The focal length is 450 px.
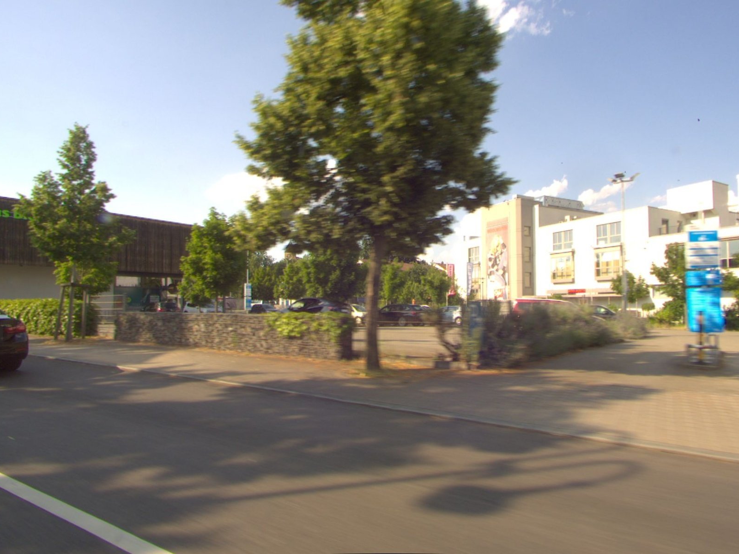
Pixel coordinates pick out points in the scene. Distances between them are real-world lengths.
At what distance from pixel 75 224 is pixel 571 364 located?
1444 centimetres

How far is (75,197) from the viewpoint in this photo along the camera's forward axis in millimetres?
12964

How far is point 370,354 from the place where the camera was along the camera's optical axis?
7.99 meters

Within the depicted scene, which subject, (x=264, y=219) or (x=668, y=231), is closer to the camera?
(x=264, y=219)

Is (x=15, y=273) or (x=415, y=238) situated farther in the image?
(x=15, y=273)

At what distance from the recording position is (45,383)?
24.3 feet

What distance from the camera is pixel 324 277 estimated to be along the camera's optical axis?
27.8m

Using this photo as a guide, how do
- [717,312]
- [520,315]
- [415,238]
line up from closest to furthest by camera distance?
[415,238], [520,315], [717,312]

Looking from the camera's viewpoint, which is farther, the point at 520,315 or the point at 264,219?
the point at 520,315

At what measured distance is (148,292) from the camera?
52323 millimetres

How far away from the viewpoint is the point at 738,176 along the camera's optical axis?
57621 mm

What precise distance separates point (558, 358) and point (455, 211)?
446cm

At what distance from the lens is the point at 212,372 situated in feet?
26.9

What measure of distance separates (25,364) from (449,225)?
28.1 ft

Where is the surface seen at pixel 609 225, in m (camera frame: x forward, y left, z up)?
(53.06, -28.59, 5.88)

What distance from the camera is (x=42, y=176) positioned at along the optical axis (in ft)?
42.0

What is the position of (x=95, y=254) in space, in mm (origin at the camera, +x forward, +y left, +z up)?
(13308, 7823, 621)

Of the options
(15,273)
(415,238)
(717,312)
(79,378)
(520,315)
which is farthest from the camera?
(15,273)

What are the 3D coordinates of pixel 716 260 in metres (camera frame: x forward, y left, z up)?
(12.30, -9.69, 0.45)

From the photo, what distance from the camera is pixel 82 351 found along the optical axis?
10991 mm

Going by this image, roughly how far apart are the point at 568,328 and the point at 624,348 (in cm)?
411

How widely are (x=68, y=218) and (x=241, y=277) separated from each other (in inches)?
379

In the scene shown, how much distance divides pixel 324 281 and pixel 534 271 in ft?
143
